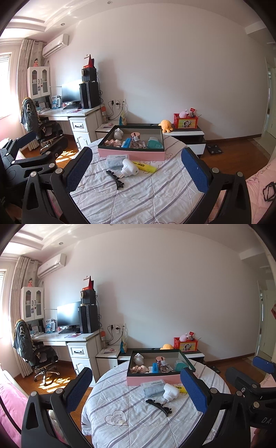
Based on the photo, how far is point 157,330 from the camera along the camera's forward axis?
1.530m

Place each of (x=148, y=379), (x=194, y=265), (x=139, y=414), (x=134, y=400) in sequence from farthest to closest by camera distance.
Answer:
1. (x=194, y=265)
2. (x=148, y=379)
3. (x=134, y=400)
4. (x=139, y=414)

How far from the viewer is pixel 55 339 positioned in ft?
3.607

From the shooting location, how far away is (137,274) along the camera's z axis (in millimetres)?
1359

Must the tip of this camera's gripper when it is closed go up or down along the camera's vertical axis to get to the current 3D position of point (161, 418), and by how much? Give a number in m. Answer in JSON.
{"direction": "down", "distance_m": 0.191}

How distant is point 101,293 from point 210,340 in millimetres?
1960

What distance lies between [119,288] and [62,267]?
1365mm

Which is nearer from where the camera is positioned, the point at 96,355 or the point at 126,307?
the point at 96,355

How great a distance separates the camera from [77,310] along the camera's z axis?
1380 millimetres

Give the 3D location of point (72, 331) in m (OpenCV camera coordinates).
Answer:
(-0.955, -0.094, 1.419)

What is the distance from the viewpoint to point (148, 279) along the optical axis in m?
1.369

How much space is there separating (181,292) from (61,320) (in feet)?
6.332

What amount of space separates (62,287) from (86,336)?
126.0cm

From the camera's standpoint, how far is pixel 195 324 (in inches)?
57.56

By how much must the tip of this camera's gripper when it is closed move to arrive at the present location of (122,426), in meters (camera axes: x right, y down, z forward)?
(-0.034, 0.198, 0.074)

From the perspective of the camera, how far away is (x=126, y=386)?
381mm

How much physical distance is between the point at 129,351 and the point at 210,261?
2.164m

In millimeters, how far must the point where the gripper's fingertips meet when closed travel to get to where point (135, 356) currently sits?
411

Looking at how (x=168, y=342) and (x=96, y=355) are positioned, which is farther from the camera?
(x=168, y=342)

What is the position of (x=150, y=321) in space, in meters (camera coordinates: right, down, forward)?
(0.215, -0.232, 1.506)

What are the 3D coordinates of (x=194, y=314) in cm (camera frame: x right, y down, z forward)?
(90.8, -35.3, 143.2)

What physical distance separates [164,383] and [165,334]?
4.134 feet

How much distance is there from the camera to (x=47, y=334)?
142.0 centimetres

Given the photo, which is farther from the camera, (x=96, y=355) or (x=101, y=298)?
(x=101, y=298)

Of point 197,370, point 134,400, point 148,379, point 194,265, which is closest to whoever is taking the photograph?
point 134,400

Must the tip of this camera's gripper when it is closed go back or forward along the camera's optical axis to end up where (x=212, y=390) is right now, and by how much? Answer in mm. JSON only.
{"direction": "back", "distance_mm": 70}

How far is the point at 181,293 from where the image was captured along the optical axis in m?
1.379
